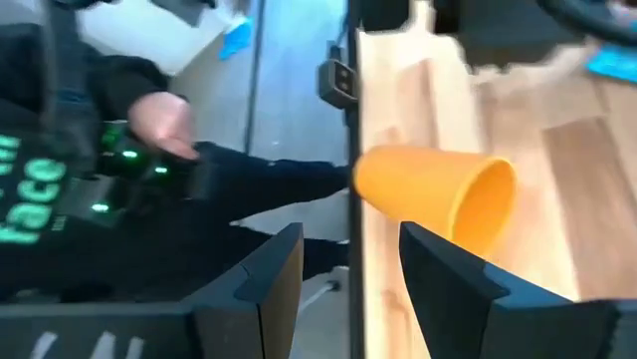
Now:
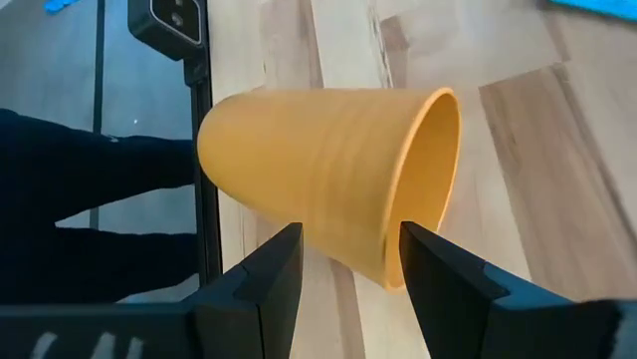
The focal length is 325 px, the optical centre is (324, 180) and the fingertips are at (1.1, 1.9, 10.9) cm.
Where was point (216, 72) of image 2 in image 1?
[362, 116]
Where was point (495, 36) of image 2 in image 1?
[556, 96]
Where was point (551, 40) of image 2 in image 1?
[597, 99]
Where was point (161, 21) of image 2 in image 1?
[337, 88]
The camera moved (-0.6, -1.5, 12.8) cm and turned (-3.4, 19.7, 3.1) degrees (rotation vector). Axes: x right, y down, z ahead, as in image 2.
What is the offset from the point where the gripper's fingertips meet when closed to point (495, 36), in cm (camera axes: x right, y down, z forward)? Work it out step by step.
Same point in image 1: (556, 96)
Lens distortion: small
Corrected for the turn = (556, 96) rotated by (3.4, -19.7, -3.1) degrees = (414, 82)
Disparity in x = 414 − 495 = -81 px
Pixels from centre = 414 − 324 = 90 px
Depth = (focal length × move right − pixels from centre × move ahead) / disparity = (325 × (-0.6) − 90 × 12.8) / (-81) = (-195 − 1152) / (-81) = -1347 / (-81) = 16.6 cm
Right of the camera = (x − centre x) × depth / focal length = (495 − 324) × 16.6 / 325 = 8.7 cm
Down from the camera = (y − centre y) × depth / focal length = (36 − 180) × 16.6 / 325 = -7.4 cm
From the fingertips = (right, down, depth) − fingertips = (8.7, -7.4, 16.6) − (1.1, 1.9, 10.9) = (7.6, -9.3, 5.7) cm
If I closed now, would that point be between the fingertips? no
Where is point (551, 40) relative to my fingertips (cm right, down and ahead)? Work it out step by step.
Same point in image 1: (597, 99)
Lens distortion: small
Corrected for the turn = (597, 99) rotated by (3.4, -19.7, -3.1) degrees = (443, 85)
Disparity in x = 443 − 551 = -108 px
Pixels from centre = 443 − 324 = 119 px
Depth = (focal length × move right − pixels from centre × move ahead) / disparity = (325 × (-0.6) − 119 × 12.8) / (-108) = (-195 − 1523.2) / (-108) = -1718.2 / (-108) = 15.9 cm
Right of the camera ≈ 11.3 cm
Down from the camera ≈ -7.0 cm
From the fingertips = (right, down, depth) − fingertips = (11.3, -7.0, 15.9) − (1.1, 1.9, 10.9) = (10.2, -8.9, 5.0) cm
If I closed now, would that point be between the fingertips? no
